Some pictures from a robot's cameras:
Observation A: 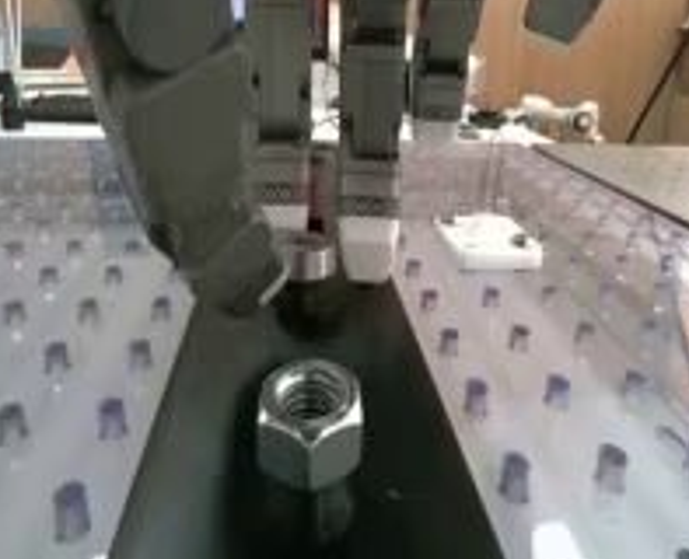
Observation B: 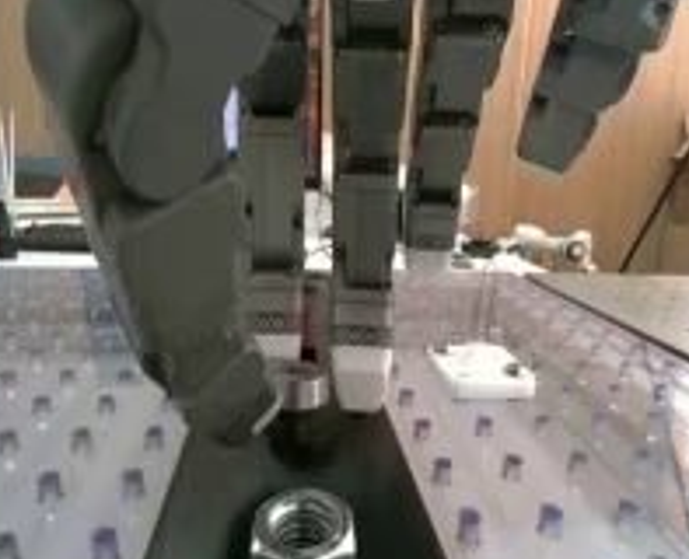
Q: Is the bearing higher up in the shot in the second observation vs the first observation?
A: no
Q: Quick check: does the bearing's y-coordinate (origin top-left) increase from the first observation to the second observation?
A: yes
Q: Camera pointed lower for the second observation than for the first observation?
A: no
